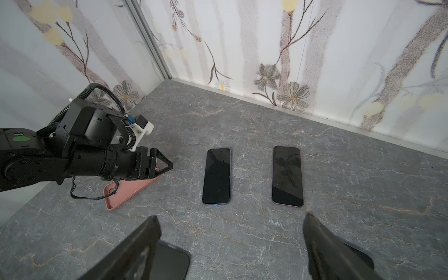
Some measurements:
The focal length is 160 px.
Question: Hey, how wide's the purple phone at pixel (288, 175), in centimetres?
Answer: Around 7.0 centimetres.

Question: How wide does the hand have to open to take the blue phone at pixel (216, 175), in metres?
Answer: Around 0.070 metres.

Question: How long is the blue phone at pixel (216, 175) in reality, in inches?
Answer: Around 5.6 inches.

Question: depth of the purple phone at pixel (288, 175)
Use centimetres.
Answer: Around 39.3 centimetres.

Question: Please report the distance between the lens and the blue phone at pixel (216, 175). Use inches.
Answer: Around 16.5 inches.

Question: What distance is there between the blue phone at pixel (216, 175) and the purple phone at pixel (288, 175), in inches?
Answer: Around 7.1 inches.

